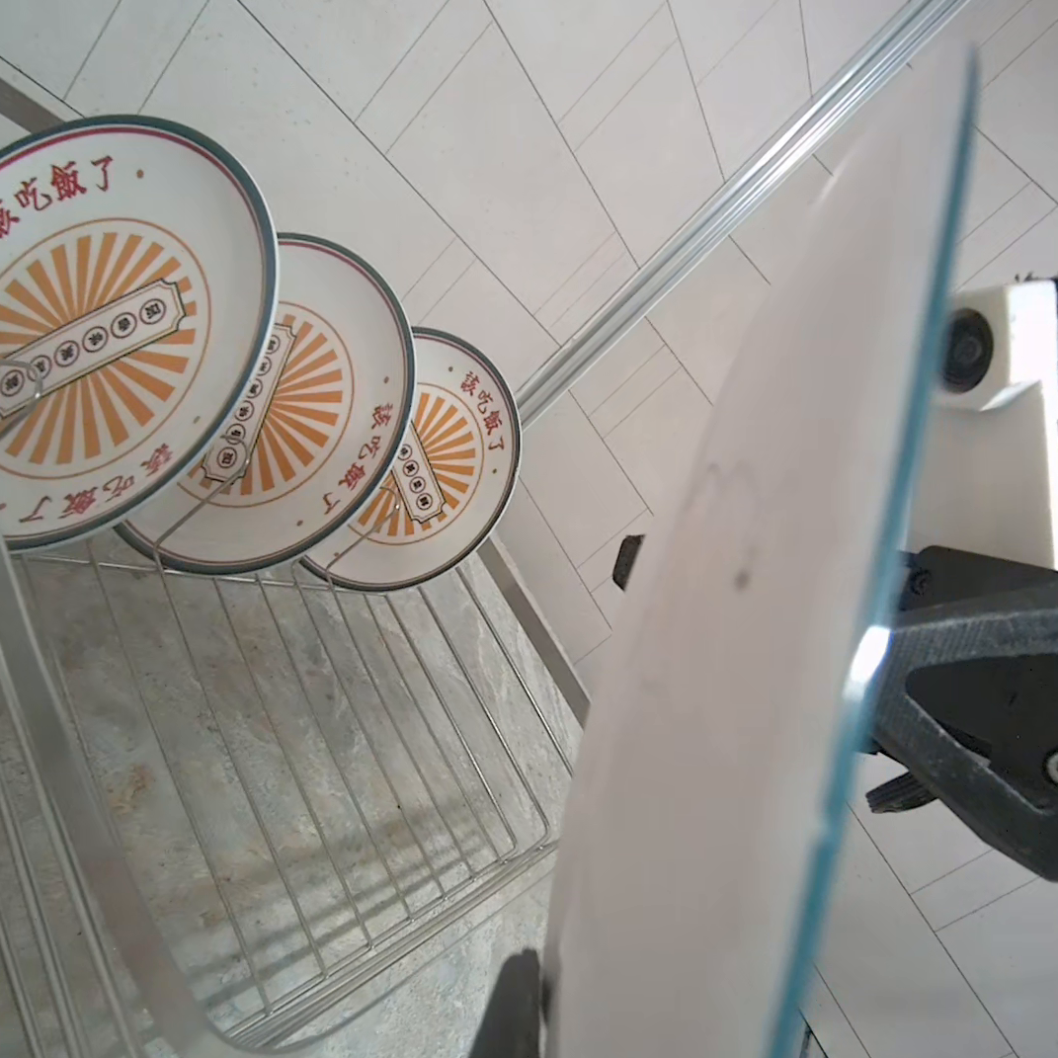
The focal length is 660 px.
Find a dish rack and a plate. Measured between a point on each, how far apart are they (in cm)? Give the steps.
Dish rack: pixel (260, 769), depth ≈ 33.7 cm
Plate: pixel (299, 455), depth ≈ 34.3 cm
Offset across the image ≈ 15.1 cm
Depth offset = 34.3 - 33.7 = 0.6 cm
Distance = √(offset across the image² + depth offset²) = √(15.1² + 0.6²) = 15.1 cm
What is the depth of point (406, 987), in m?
0.328
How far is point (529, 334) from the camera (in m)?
0.843
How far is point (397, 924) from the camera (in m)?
0.347
